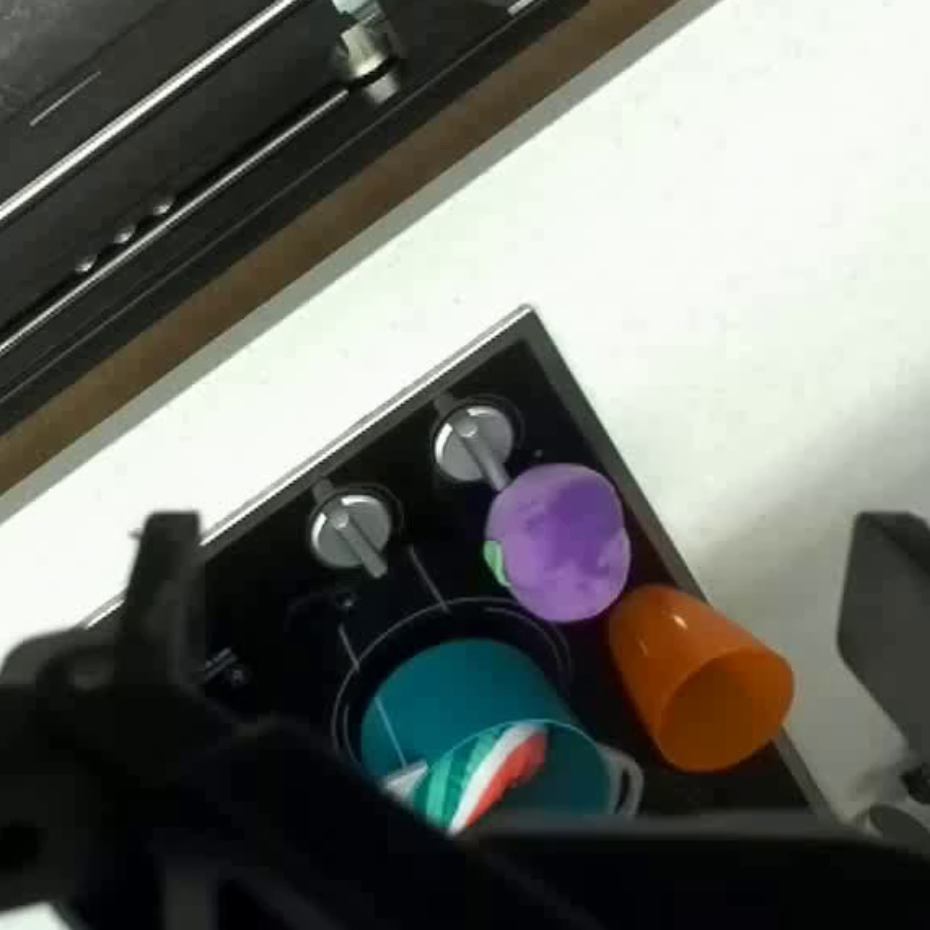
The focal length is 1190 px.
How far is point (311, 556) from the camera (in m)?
0.595
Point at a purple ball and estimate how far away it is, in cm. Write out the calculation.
Pixel: (554, 517)
Edges: (533, 467), (593, 615)
Size in pixels = sqrt((593 - 533)^2 + (615 - 467)^2) = 160 px
Real size ≈ 7.4 cm
Depth = focal length * real size / size in pixels = 1190 * 7.4 / 160 = 55.0 cm
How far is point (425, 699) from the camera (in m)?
0.599
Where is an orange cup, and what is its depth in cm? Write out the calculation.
Pixel: (707, 679)
Edges: (649, 734), (732, 620)
Size in pixels = sqrt((732 - 649)^2 + (734 - 620)^2) = 141 px
Real size ≈ 7.0 cm
Depth = focal length * real size / size in pixels = 1190 * 7.0 / 141 = 59.1 cm
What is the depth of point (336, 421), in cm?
56.7
